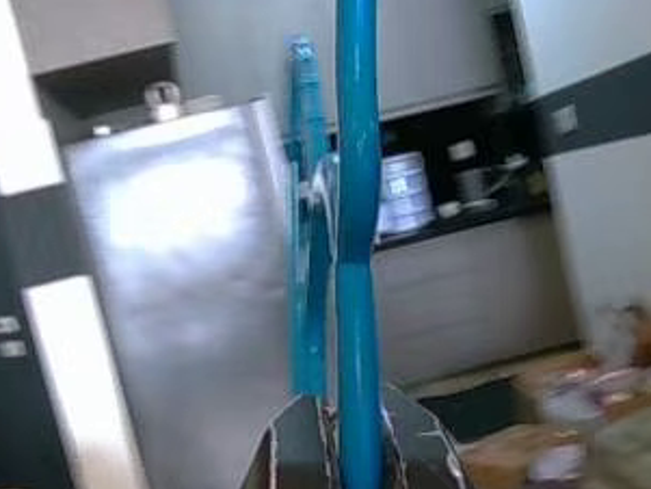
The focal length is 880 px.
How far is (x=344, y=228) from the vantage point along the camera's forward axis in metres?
0.10

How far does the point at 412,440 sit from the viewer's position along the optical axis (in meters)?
0.09

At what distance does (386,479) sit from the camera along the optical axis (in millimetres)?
85

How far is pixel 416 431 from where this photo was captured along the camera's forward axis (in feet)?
0.29

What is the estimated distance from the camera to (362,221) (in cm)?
9.6

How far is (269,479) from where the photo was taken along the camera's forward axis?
0.08 metres

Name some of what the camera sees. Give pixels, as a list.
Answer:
- blue hanger (353, 219)

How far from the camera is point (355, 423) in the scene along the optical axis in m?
0.09
